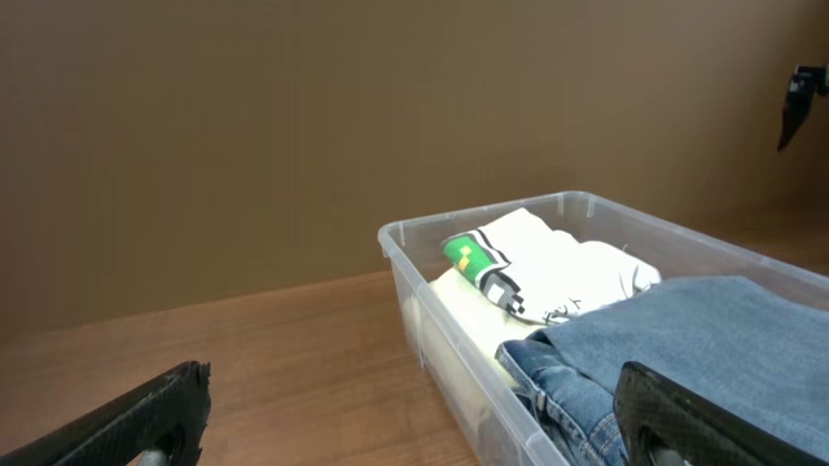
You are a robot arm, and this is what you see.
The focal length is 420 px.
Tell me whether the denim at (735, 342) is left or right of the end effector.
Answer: right
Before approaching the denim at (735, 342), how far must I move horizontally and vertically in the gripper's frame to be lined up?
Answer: right 20.4 cm and down 10.8 cm
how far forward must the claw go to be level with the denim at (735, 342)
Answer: 13.9 cm
